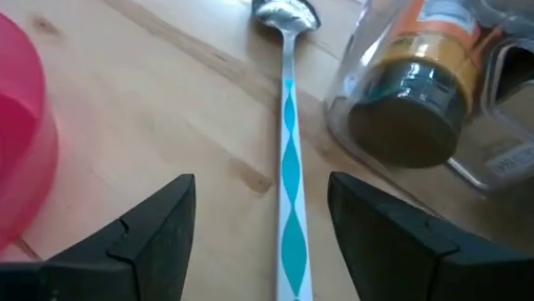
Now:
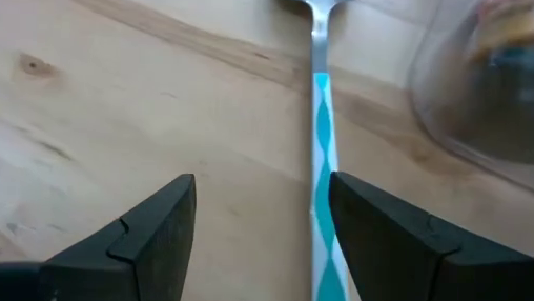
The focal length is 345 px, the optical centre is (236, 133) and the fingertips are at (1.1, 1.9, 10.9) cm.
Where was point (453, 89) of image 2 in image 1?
[356, 102]
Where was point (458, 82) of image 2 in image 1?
[357, 94]
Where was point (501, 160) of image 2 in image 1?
[385, 163]
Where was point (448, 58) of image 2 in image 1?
[355, 79]
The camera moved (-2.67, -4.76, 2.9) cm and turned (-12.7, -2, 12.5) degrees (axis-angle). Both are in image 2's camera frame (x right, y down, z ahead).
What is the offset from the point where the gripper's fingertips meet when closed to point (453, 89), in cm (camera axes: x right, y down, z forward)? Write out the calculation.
In image 1: (356, 102)
Lens distortion: small
Without the rotation = (356, 102) rotated by (12.7, 2, -12.5) degrees = (358, -7)
Shift in y = -7 − 89 = -96 px
Pixels from centre = -7 − 133 = -140 px
Depth = (focal length × move down − pixels from centre × move ahead) ÷ shift = (345 × (-4.76) − (-140) × 2.9) ÷ (-96) = (-1642.2 − (-406)) ÷ (-96) = -1236.2 ÷ (-96) = 12.9 cm
Right of the camera = (x − centre x) × depth ÷ focal length = (453 − 236) × 12.9 ÷ 345 = 8.1 cm
Down from the camera = (y − centre y) × depth ÷ focal length = (89 − 133) × 12.9 ÷ 345 = -1.6 cm
From the fingertips = (right, down, depth) − fingertips = (8.1, -1.6, 12.9) − (1.1, 1.9, 10.9) = (7.0, -3.5, 2.0) cm
Between the fingers? no
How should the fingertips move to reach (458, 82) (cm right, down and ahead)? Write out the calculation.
In image 1: (357, 94)
Lens distortion: small
Without the rotation = (357, 94) rotated by (12.7, 2, -12.5) degrees = (358, -17)
Shift in x = 358 − 458 = -100 px
Pixels from centre = 358 − 236 = 122 px
Depth = (focal length × move right − pixels from centre × move ahead) ÷ shift = (345 × (-2.67) − 122 × 2.9) ÷ (-100) = (-921.15 − 353.8) ÷ (-100) = -1274.95 ÷ (-100) = 12.7 cm
Right of the camera = (x − centre x) × depth ÷ focal length = (458 − 236) × 12.7 ÷ 345 = 8.2 cm
Down from the camera = (y − centre y) × depth ÷ focal length = (82 − 133) × 12.7 ÷ 345 = -1.9 cm
From the fingertips = (right, down, depth) − fingertips = (8.2, -1.9, 12.7) − (1.1, 1.9, 10.9) = (7.1, -3.8, 1.8) cm
Between the fingers? no
